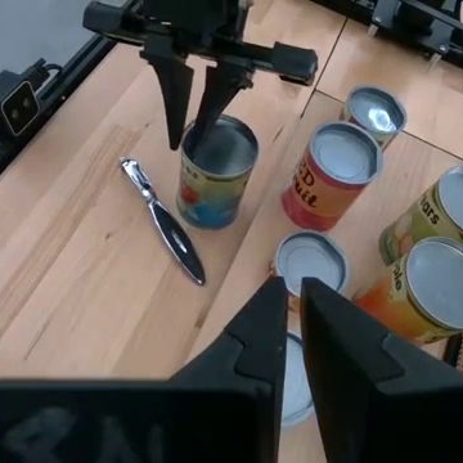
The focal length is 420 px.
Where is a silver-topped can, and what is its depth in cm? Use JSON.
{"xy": [374, 109], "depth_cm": 42.0}
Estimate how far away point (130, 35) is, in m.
0.326
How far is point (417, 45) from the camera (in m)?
0.637
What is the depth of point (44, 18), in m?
1.734
